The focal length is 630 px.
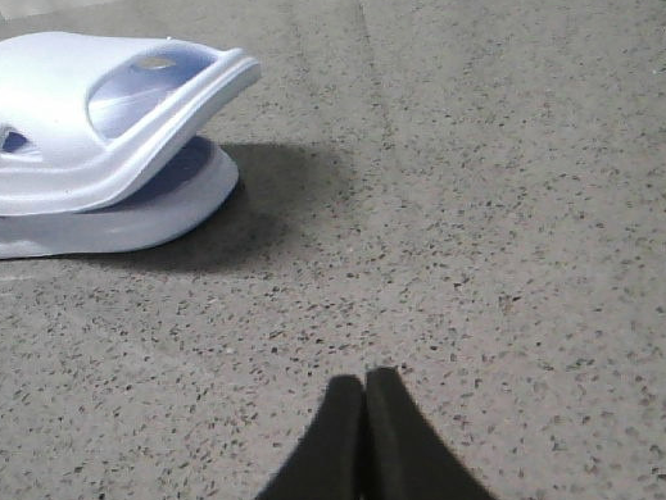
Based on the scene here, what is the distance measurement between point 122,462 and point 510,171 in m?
0.193

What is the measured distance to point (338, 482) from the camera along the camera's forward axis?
78 mm

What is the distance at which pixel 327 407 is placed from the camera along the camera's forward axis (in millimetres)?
99

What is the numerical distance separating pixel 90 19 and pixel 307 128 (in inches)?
16.42

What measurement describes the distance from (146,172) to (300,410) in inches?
4.08

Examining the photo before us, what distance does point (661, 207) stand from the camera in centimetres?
23.3

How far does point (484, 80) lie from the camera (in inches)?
13.60

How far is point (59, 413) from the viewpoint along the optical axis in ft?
0.799

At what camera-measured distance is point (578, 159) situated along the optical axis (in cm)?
26.9

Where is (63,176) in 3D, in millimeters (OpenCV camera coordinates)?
(-106, -29, 256)

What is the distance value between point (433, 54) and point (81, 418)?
0.282 meters

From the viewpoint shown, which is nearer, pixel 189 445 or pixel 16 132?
pixel 189 445

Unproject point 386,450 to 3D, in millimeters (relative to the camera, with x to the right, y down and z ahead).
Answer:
(7, 27, 85)

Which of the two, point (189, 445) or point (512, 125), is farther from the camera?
point (512, 125)

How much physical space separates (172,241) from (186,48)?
91 mm

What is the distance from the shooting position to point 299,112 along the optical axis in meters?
0.377

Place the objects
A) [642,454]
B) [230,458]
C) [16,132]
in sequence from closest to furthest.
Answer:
[642,454] < [230,458] < [16,132]

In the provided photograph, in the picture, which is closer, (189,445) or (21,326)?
(189,445)

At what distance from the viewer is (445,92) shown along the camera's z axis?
34.6 cm

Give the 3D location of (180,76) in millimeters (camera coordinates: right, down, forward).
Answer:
(-65, -74, 272)

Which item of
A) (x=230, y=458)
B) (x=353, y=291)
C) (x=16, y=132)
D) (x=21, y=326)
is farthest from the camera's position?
(x=21, y=326)

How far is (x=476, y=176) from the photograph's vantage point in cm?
28.1

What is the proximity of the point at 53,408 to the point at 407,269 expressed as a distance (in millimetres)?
145
